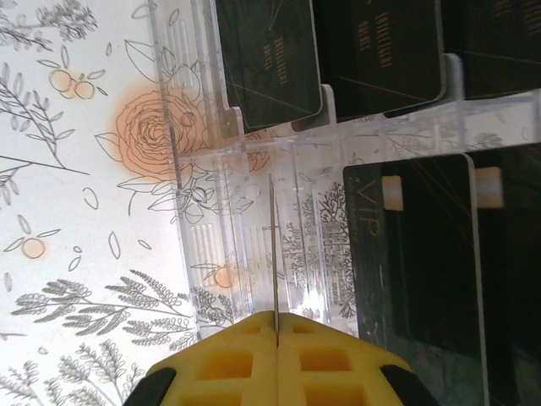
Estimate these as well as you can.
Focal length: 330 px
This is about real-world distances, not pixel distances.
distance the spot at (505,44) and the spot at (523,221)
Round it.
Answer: 4 cm.
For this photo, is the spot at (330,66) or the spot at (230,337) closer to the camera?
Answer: The spot at (230,337).
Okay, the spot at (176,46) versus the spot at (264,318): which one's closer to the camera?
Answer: The spot at (264,318).
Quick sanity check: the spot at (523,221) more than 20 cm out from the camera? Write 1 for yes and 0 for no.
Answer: 0
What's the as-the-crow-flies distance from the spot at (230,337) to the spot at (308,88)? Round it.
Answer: 8 cm.
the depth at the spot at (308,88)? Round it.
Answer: 10 cm.
